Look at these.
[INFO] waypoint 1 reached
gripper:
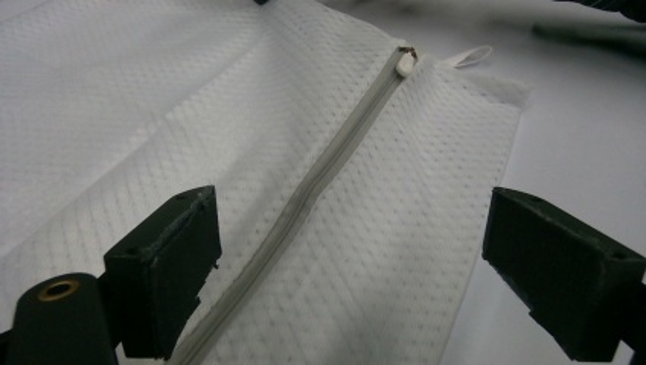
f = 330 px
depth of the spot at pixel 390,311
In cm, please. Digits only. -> 14.1
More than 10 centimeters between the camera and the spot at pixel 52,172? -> yes
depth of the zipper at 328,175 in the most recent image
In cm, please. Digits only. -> 17.4
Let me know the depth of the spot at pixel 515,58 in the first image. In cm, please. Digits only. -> 25.0
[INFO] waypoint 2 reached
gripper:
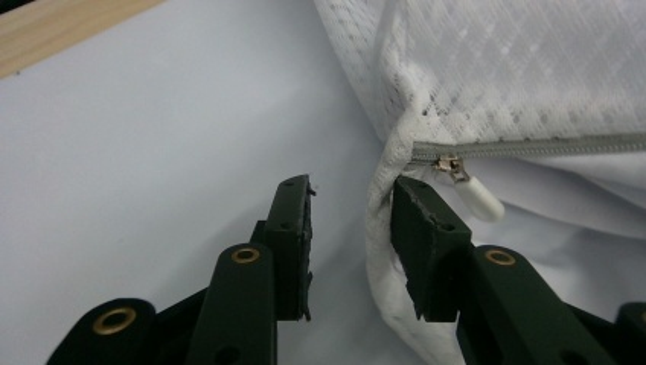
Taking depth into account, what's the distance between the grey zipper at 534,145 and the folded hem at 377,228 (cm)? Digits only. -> 5.3
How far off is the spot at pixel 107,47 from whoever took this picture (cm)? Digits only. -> 19.0
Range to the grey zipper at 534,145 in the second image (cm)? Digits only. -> 9.8
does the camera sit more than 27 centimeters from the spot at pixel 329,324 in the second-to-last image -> no
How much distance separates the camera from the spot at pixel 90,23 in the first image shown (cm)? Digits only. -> 27.0
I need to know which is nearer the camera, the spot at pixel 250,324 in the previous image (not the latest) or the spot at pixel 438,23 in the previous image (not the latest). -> spot at pixel 250,324 in the previous image (not the latest)
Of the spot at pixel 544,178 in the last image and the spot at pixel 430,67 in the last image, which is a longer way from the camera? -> spot at pixel 544,178 in the last image
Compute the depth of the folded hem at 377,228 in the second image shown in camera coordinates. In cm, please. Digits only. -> 10.1
